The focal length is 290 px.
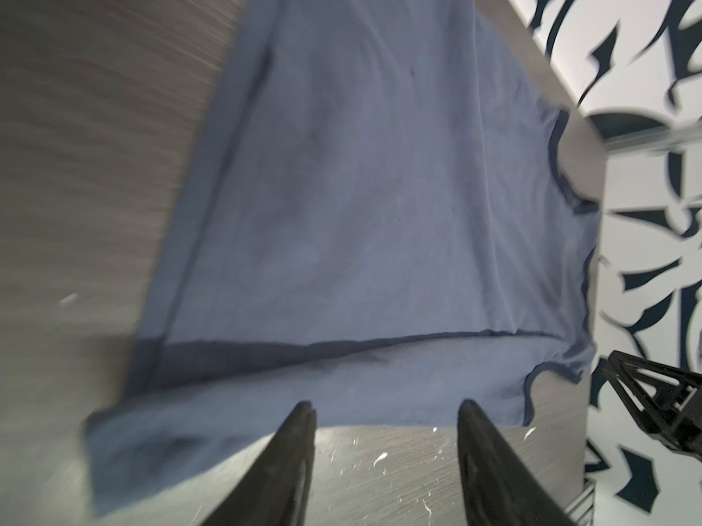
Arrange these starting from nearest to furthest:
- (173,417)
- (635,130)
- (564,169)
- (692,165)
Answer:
1. (173,417)
2. (564,169)
3. (692,165)
4. (635,130)

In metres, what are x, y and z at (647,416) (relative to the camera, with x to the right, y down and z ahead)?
(0.332, 0.161, 0.299)

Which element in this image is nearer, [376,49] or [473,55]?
[376,49]

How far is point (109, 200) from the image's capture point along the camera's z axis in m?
0.162

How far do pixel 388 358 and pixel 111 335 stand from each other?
0.190 meters

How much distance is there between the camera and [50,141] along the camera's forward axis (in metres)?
0.150

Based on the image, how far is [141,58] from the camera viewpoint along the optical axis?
16.5cm

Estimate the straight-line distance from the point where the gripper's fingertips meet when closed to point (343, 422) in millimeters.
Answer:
165

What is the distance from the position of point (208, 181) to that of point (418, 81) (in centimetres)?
21.2

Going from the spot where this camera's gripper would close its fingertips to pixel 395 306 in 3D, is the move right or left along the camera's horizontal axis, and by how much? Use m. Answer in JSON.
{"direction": "right", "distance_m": 0.033}

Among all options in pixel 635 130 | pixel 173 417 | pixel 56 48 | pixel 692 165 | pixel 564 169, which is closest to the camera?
pixel 56 48

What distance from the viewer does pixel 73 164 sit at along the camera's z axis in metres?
0.154

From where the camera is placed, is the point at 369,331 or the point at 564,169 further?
the point at 564,169

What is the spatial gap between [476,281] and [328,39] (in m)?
0.273

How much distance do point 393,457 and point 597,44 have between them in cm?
65.2

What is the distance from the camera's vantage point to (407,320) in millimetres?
278

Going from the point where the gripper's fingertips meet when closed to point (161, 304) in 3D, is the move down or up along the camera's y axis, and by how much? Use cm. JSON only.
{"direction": "up", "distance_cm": 2.6}

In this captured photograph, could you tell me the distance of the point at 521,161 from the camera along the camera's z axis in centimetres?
39.5

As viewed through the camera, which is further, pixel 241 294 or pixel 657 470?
pixel 657 470

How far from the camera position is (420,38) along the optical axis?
0.274m

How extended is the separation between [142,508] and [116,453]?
34 millimetres

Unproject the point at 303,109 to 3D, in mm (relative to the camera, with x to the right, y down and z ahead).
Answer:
(-33, -103, 213)

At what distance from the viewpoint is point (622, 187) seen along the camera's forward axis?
629 millimetres

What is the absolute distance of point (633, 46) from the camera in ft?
1.391

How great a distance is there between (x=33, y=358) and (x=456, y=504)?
15.24 inches

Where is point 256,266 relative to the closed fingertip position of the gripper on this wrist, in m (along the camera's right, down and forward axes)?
(-0.070, -0.046, 0.106)

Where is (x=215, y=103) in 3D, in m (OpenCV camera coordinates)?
(-0.080, -0.090, 0.184)
